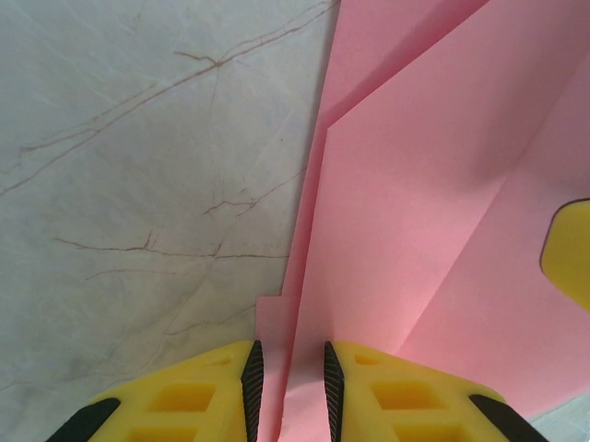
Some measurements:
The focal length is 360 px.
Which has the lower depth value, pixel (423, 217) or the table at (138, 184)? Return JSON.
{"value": "table at (138, 184)"}
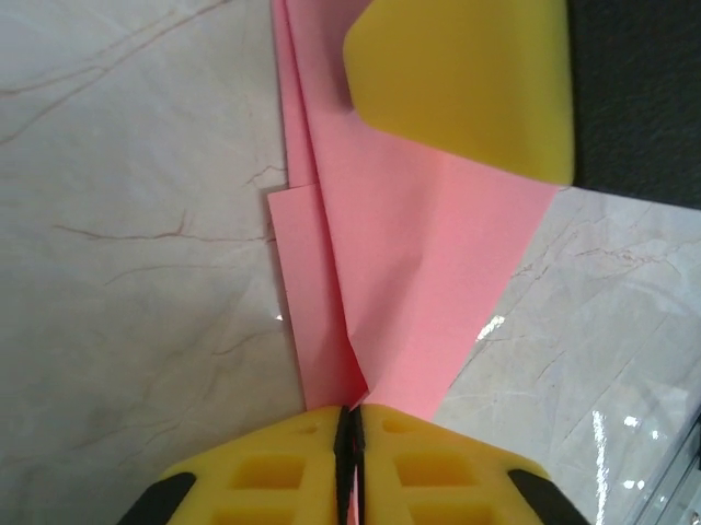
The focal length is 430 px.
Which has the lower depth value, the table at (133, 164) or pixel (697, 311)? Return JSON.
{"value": "table at (133, 164)"}
